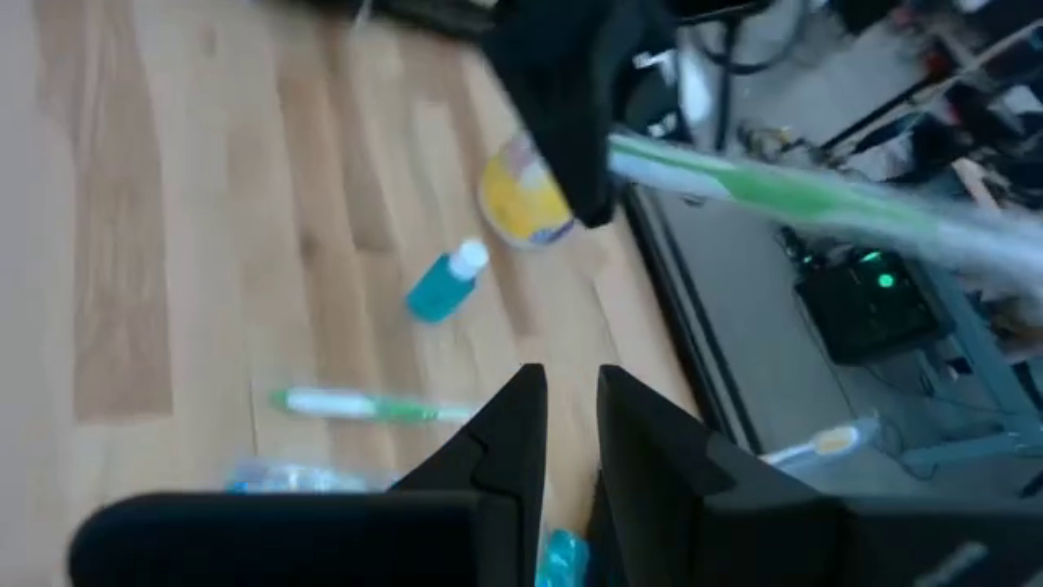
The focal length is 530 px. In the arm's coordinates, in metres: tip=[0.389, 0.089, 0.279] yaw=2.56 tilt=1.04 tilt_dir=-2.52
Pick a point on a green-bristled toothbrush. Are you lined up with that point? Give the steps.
Green-bristled toothbrush: at (320, 401)
Where the gripper would land if lowered straight down: (285, 549)
Error right in the image: about 0.000 m
Error up in the image: about 0.092 m
Image right, in the arm's axes = (cos(yaw), sin(yaw)) = (cos(2.56), sin(2.56)) = (-0.836, 0.549)
Image up, in the arm's axes = (-sin(yaw), cos(yaw)) = (-0.549, -0.836)
Move = error right * image right + error up * image up = 0.000 * (-0.836, 0.549) + 0.092 * (-0.549, -0.836) = (-0.051, -0.077) m
Target = tip + move = (0.389, 0.089) + (-0.051, -0.077) = (0.338, 0.012) m
Distance to move = sqrt((-0.051)^2 + (-0.077)^2) = 0.092 m
Lined up (within 0.02 m)? 0.092 >= 0.02, so no
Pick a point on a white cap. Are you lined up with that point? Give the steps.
White cap: at (468, 260)
Where the gripper would land if lowered straight down: (285, 549)
Error right in the image: about 0.066 m
Error up in the image: about 0.184 m
Image right, in the arm's axes = (cos(yaw), sin(yaw)) = (cos(2.56), sin(2.56)) = (-0.836, 0.549)
Image up, in the arm's axes = (-sin(yaw), cos(yaw)) = (-0.549, -0.836)
Move = error right * image right + error up * image up = 0.066 * (-0.836, 0.549) + 0.184 * (-0.549, -0.836) = (-0.156, -0.118) m
Target = tip + move = (0.389, 0.089) + (-0.156, -0.118) = (0.233, -0.029) m
Distance to move = sqrt((-0.156)^2 + (-0.118)^2) = 0.196 m
Lined up (within 0.02 m)? 0.196 >= 0.02, so no
